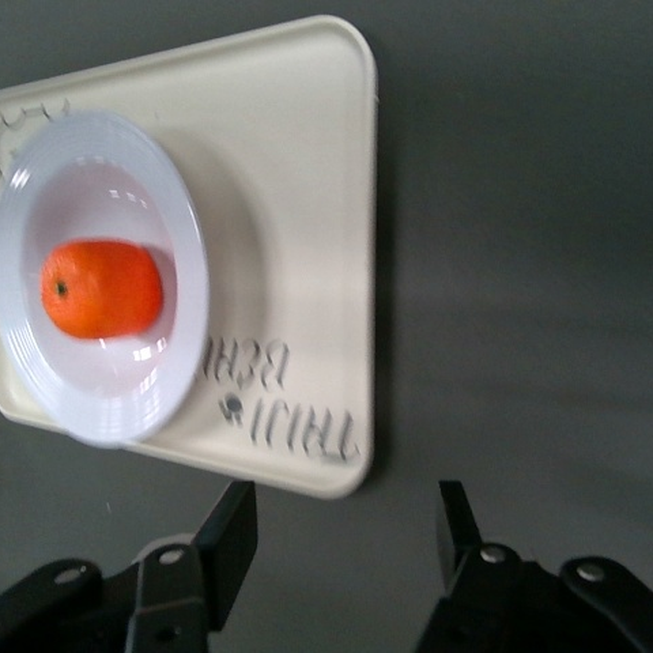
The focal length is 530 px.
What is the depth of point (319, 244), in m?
0.311
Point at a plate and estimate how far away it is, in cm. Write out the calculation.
Location: (90, 177)
Edge pixels: (78, 114), (119, 444)
Apparent size = sqrt((119 - 78)^2 + (444 - 114)^2) = 333 px
Physical size: about 23.4 cm
Distance from the camera = focal length * physical size / apparent size = 530 * 23.4 / 333 = 37.2 cm
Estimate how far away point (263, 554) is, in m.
0.356
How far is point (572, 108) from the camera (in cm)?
24.6
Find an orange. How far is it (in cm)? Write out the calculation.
Location: (99, 285)
Edge pixels: (102, 240), (102, 338)
Apparent size = 338 - 240 = 98 px
Physical size: about 6.4 cm
Distance from the camera = focal length * physical size / apparent size = 530 * 6.4 / 98 = 34.6 cm
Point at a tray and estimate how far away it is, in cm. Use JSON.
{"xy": [263, 114], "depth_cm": 32.0}
